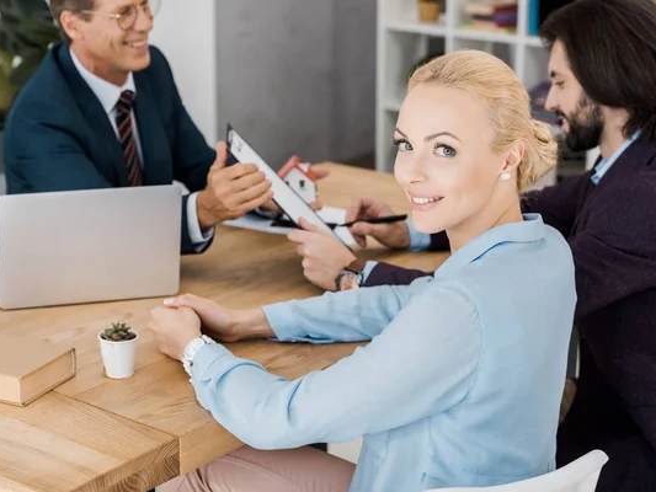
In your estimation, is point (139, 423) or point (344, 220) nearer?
point (139, 423)

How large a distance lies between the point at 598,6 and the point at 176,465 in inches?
55.0

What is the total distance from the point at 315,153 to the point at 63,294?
3.68 metres

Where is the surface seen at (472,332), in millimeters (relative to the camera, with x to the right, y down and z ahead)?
(193, 116, 1571)

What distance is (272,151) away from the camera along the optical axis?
5.50 metres

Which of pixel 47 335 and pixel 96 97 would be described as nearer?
pixel 47 335

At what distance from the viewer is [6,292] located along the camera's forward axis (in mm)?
2165

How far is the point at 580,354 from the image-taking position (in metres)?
2.65

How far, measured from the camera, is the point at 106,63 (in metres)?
2.85

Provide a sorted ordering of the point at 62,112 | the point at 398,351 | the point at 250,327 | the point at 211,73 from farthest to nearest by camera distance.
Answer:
the point at 211,73
the point at 62,112
the point at 250,327
the point at 398,351

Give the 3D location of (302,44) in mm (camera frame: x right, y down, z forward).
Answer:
(-121, -940, 5480)

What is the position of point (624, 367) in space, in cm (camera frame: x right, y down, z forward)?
(57, 23, 224)

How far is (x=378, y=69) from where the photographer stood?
16.9ft

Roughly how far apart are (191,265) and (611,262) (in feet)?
2.87

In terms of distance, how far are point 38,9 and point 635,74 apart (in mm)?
2431

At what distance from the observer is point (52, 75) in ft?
8.98

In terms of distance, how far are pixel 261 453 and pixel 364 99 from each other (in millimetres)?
4124

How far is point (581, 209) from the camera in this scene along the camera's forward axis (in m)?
2.56

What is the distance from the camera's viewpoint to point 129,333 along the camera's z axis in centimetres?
189

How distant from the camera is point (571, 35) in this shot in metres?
2.51

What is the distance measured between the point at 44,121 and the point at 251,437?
126 centimetres

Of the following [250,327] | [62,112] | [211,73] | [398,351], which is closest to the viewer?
[398,351]

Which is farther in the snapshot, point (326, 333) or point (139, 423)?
point (326, 333)
